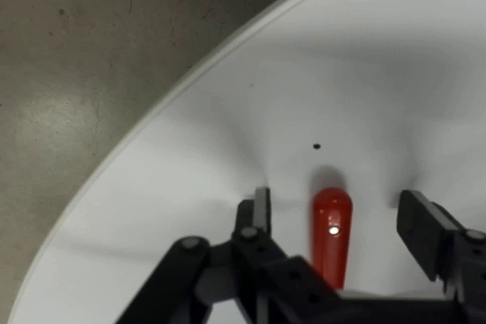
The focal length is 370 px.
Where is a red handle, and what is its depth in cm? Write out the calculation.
Pixel: (331, 239)
Edge pixels: (311, 236), (349, 239)
Size in the image = √((349 − 311)² + (239 − 236)²) = 38 px
Real size ≈ 1.7 cm
Distance = focal length × real size ÷ size in the image = 370 × 1.7 ÷ 38 = 16.6 cm
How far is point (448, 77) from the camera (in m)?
0.140
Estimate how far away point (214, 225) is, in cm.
17.3
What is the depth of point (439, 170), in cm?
16.0
